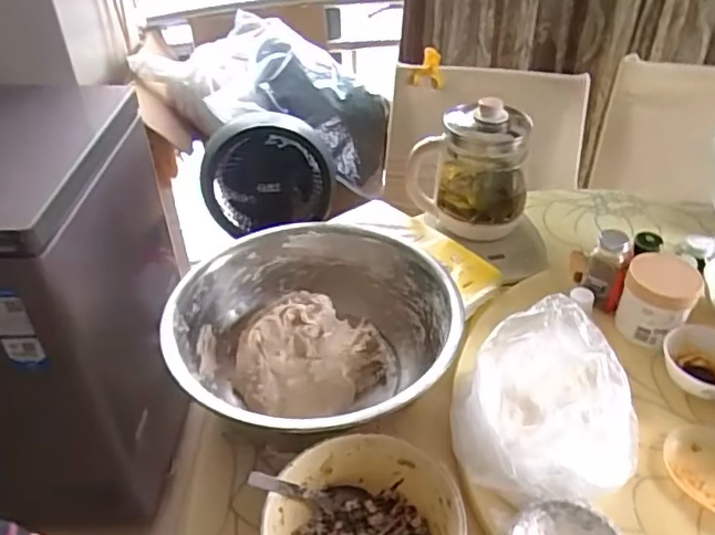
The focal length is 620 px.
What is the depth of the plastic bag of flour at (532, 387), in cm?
69.5
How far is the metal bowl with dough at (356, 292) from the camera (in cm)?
84.3
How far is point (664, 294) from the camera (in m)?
0.845
